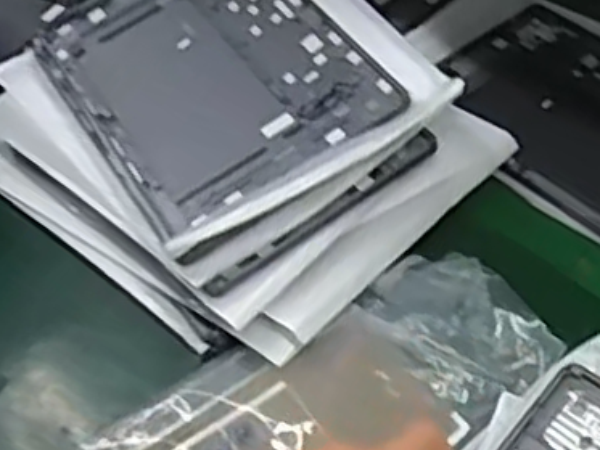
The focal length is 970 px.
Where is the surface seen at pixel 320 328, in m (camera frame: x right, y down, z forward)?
(0.013, 0.060, 0.562)

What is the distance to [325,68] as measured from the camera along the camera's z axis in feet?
2.085

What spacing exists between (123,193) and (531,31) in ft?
1.194

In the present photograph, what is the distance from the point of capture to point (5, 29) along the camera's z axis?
0.856 meters

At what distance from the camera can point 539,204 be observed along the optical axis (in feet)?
2.032

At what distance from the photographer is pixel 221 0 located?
0.704 m

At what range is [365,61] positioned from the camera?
0.625 meters

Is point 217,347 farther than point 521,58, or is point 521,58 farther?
point 521,58

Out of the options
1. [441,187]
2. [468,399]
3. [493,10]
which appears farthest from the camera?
[493,10]

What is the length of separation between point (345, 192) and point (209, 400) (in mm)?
144

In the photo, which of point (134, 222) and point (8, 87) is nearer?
point (134, 222)

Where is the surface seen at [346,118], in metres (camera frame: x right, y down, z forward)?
(0.030, -0.067, 0.604)

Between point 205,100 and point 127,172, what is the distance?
7.0cm

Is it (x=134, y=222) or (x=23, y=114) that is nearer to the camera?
(x=134, y=222)

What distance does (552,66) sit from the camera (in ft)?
2.436

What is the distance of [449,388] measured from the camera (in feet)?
1.777

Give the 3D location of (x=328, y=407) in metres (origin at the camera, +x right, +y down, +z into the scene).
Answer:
(0.017, 0.101, 0.538)

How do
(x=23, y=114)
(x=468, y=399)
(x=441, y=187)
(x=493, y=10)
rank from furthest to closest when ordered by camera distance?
(x=493, y=10)
(x=23, y=114)
(x=441, y=187)
(x=468, y=399)

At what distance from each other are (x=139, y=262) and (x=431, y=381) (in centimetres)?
19.6

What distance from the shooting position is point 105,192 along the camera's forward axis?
622mm

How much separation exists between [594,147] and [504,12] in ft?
0.569

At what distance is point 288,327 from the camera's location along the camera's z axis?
56.0 centimetres

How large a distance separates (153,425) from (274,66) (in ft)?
0.799
